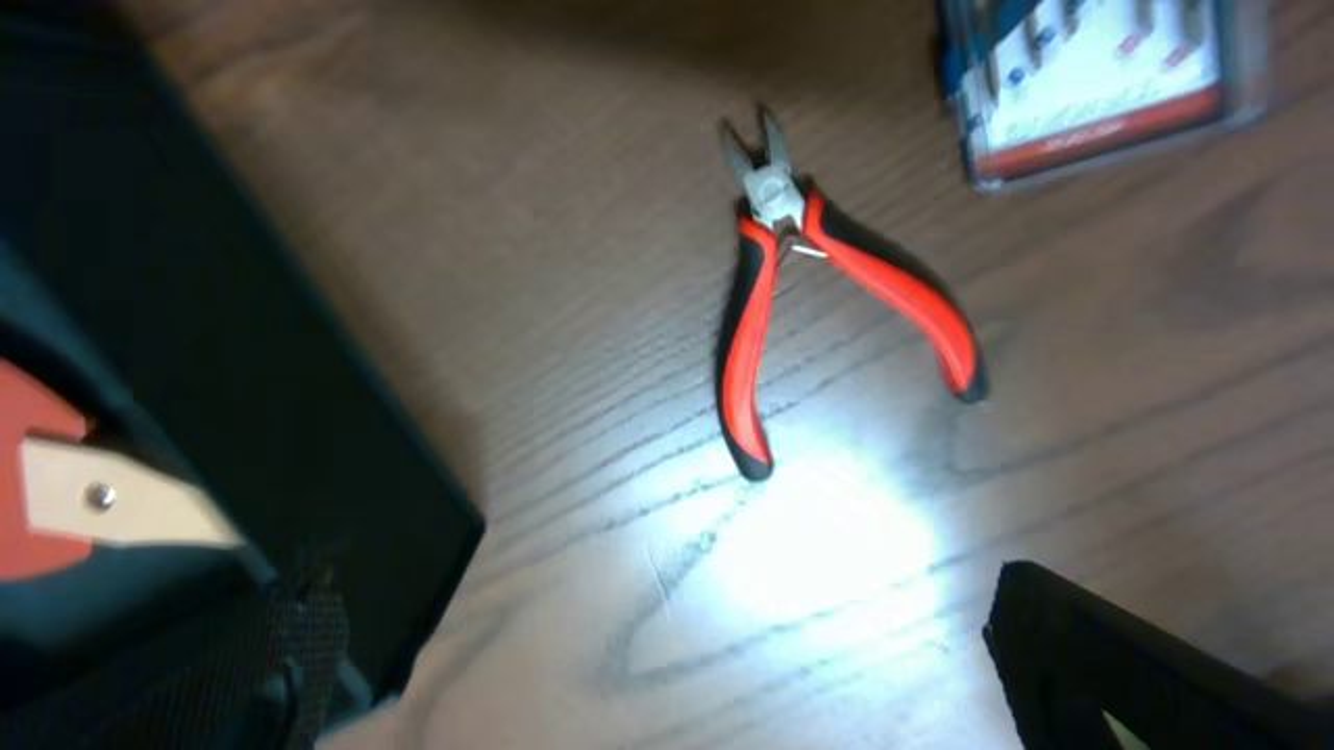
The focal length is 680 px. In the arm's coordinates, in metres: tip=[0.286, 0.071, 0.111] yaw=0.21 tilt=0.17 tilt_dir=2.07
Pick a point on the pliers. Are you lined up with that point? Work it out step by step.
Pliers: at (788, 219)
Spot straight below the gripper: (682, 376)
Gap right in the image ≈ 0.030 m
Gap up in the image ≈ 0.050 m
Image right, in the arm's axes = (cos(yaw), sin(yaw)) = (cos(0.21), sin(0.21)) = (0.978, 0.208)
Image up, in the arm's axes = (-sin(yaw), cos(yaw)) = (-0.208, 0.978)
Move = gap right × image right + gap up × image up = 0.030 × (0.978, 0.208) + 0.050 × (-0.208, 0.978) = (0.019, 0.055) m
Target = tip + move = (0.286, 0.071) + (0.019, 0.055) = (0.305, 0.126) m
Length of the move = √(0.019² + 0.055²) = 0.058 m
Lined up (within 0.02 m)? 0.058 ≥ 0.02, so no
